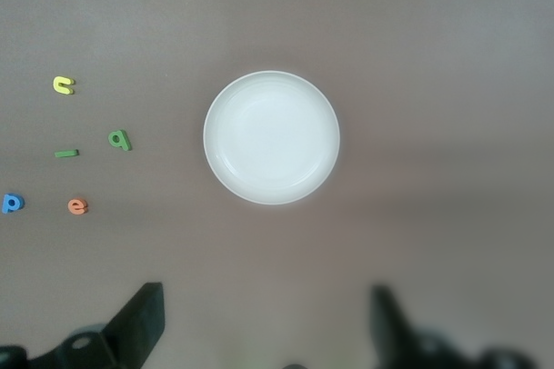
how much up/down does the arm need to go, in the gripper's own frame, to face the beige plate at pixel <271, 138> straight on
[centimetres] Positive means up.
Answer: +5.6
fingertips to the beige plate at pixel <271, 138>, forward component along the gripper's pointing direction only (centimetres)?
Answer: 37.9
